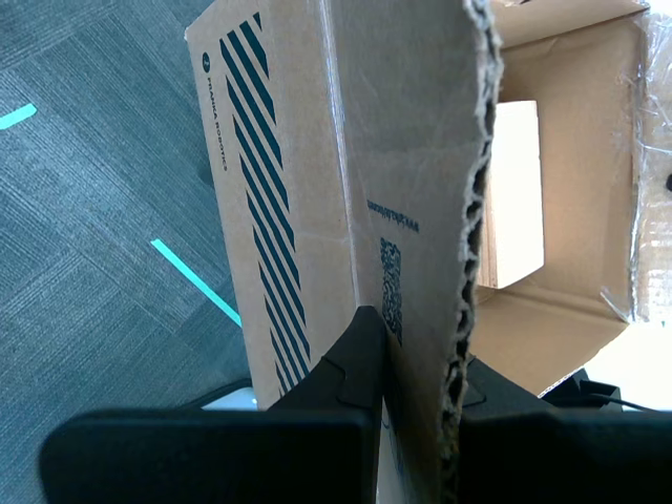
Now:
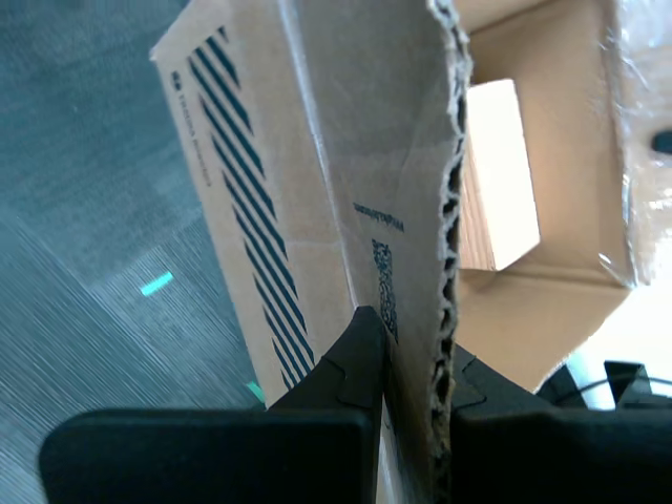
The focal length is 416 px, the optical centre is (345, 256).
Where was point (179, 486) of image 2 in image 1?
on the gripper
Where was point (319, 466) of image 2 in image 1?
on the gripper
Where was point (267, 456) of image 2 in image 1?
on the gripper
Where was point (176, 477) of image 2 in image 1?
on the gripper
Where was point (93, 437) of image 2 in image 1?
on the gripper
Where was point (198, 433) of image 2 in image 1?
on the gripper
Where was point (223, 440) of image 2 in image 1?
on the gripper
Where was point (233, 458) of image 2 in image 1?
on the gripper
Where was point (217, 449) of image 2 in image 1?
on the gripper
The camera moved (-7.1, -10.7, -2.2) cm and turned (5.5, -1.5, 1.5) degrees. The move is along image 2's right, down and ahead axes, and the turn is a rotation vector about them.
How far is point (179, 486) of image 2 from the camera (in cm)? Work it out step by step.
Same point in image 1: it moves with the camera, so can't triangulate
Depth ≈ 3.6 cm
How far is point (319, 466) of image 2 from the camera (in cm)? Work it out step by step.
Same point in image 1: it moves with the camera, so can't triangulate
Depth ≈ 3.5 cm
